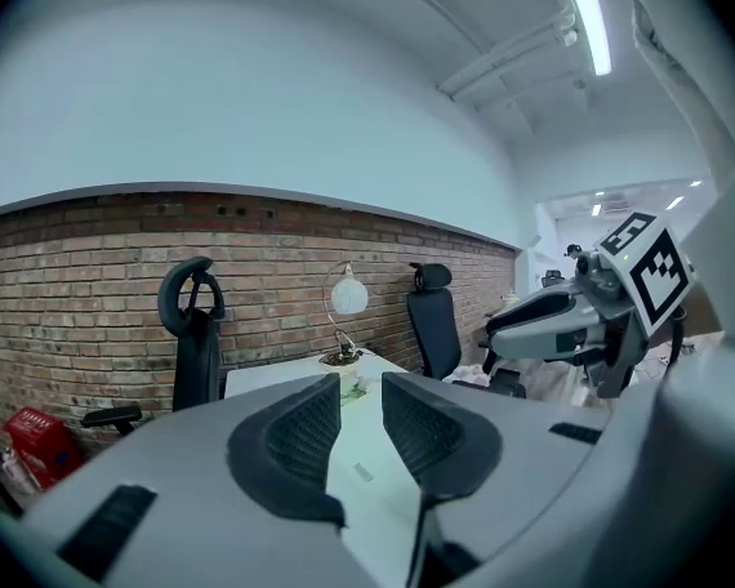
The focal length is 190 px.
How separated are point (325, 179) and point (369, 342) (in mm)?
805

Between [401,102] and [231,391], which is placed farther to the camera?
[401,102]

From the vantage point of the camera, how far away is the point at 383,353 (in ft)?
3.536

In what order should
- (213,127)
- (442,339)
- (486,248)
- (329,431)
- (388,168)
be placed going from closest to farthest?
(329,431) < (213,127) < (388,168) < (442,339) < (486,248)

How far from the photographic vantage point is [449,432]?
67 millimetres

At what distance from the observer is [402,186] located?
923 mm

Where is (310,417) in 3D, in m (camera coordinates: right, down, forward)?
(-0.026, 0.057, 0.080)

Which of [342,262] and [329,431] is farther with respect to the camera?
[342,262]

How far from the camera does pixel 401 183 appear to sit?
919 millimetres

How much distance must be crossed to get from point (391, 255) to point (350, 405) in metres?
0.799

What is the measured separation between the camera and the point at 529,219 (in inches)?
84.84

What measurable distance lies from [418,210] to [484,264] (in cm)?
117.4

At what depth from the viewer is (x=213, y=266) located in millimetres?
602

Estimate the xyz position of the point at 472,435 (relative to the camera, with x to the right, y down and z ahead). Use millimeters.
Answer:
(37, 50, 56)

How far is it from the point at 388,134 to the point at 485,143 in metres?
1.597

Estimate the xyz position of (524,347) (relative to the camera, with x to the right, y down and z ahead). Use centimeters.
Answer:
(13.6, 4.8, 14.2)

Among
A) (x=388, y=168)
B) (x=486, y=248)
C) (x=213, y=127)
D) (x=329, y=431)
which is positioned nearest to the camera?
(x=329, y=431)

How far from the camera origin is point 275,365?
0.712 m

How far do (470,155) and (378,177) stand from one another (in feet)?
3.947

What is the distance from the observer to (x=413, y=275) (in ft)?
3.880

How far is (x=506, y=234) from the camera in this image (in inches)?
71.82

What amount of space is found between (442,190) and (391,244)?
53.7 cm
